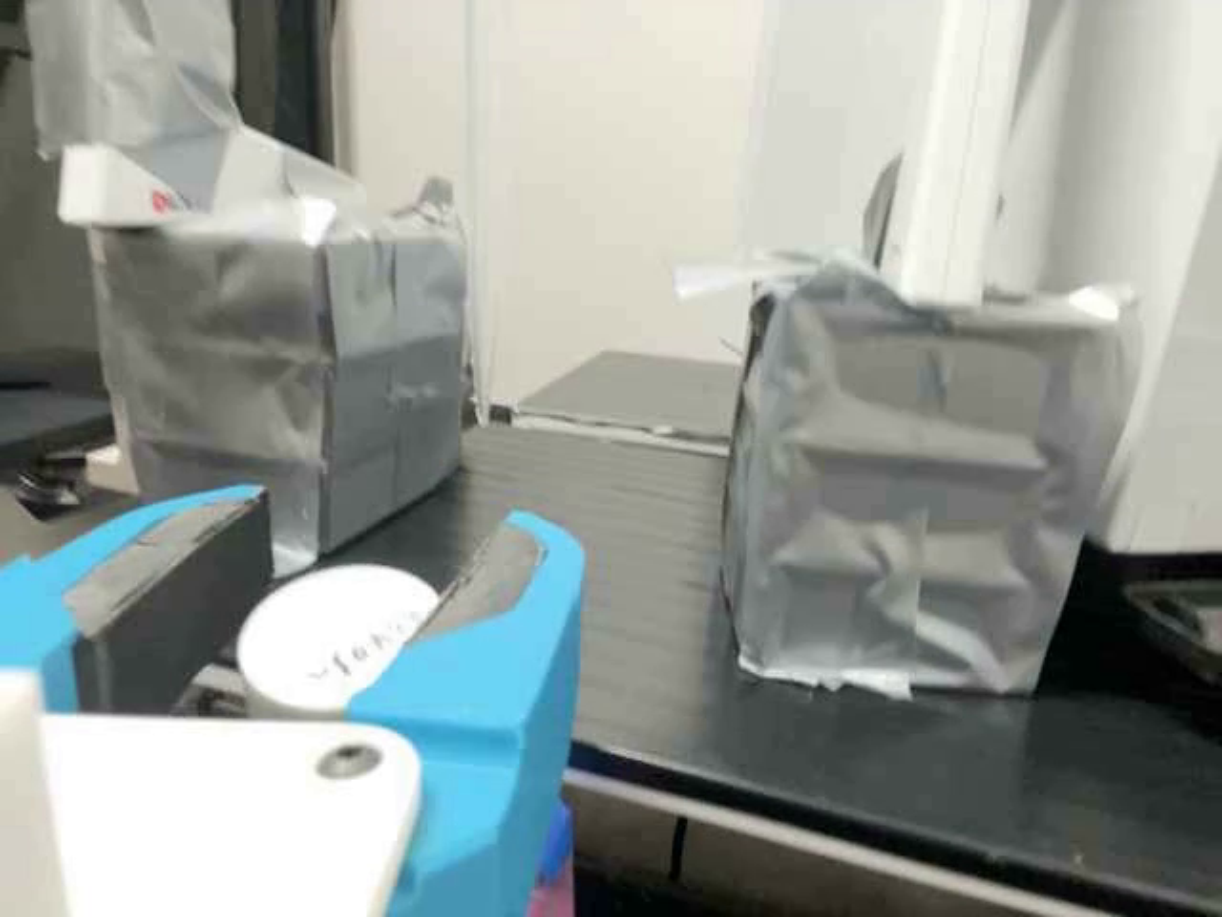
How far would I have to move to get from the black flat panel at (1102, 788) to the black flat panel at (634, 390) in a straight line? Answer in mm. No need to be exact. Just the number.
419
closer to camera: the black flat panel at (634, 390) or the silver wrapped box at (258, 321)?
silver wrapped box
